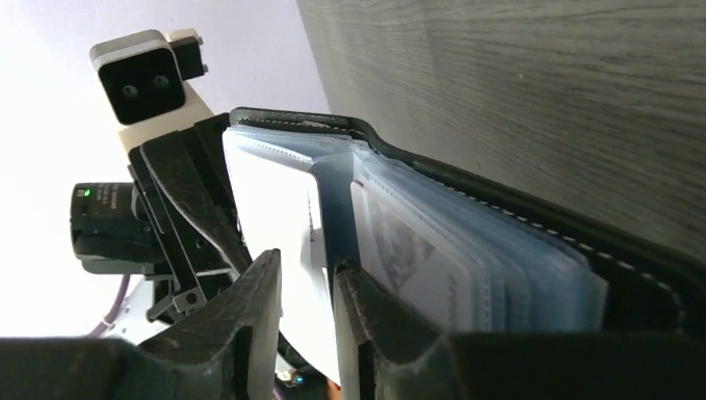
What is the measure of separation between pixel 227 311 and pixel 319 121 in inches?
2.71

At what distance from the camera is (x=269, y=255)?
0.443 ft

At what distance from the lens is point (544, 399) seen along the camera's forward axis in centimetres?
3.2

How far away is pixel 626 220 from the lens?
4.16 inches

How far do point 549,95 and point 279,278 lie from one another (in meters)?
0.086

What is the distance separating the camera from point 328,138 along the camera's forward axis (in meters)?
0.132

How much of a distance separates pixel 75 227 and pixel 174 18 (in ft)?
1.365

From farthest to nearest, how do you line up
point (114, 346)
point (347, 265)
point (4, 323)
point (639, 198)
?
point (4, 323) → point (347, 265) → point (639, 198) → point (114, 346)

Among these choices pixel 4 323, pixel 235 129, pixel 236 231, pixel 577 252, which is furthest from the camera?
pixel 4 323

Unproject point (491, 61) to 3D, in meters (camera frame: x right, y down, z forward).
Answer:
(0.042, -0.042, 0.142)

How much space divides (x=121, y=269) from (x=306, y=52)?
0.437 meters

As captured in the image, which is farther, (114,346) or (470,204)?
(470,204)

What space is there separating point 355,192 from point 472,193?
3.6 centimetres

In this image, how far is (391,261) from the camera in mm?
113

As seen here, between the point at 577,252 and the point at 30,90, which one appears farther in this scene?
the point at 30,90

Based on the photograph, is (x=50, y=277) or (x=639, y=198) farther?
(x=50, y=277)

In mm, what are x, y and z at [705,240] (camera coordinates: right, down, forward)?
(64, 7, 87)

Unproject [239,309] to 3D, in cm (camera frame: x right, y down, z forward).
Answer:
(-2.4, 2.3, 9.2)

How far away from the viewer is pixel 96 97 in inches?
24.11

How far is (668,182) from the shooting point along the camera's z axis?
90mm

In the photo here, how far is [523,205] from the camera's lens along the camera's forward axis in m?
0.087

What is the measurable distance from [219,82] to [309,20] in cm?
17.7

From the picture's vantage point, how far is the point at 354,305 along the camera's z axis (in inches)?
3.78
